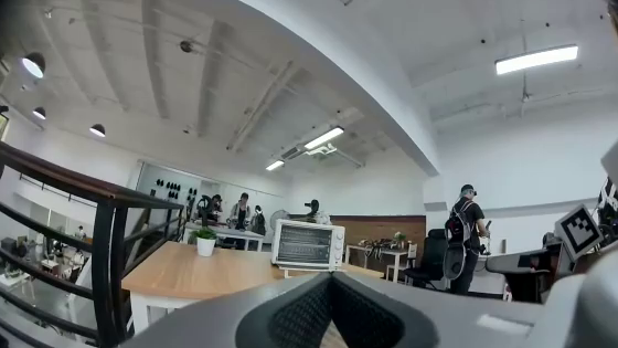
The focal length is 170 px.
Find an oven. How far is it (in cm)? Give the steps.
Location: (309, 243)
Endpoints: (273, 244), (342, 248)
Apparent span = sqrt((342 - 273)^2 + (248 - 244)^2) = 69 px
True span: about 41.9 cm
Distance = focal length * true span / apparent span = 170 * 41.9 / 69 = 103.2 cm
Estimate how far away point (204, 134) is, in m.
4.883
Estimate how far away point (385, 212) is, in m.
3.833
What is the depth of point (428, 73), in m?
2.103
